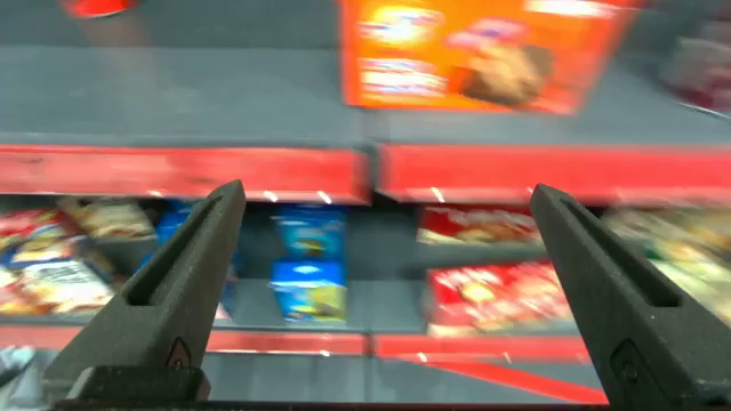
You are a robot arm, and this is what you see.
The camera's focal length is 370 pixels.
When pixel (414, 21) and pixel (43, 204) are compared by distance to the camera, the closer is pixel (414, 21).
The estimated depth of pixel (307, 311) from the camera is 0.57 meters.
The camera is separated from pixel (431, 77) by 0.29 meters.
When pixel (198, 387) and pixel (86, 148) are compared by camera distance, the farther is pixel (86, 148).
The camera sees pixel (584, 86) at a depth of 0.33 meters.
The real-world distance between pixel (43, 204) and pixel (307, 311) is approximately 0.45 meters.
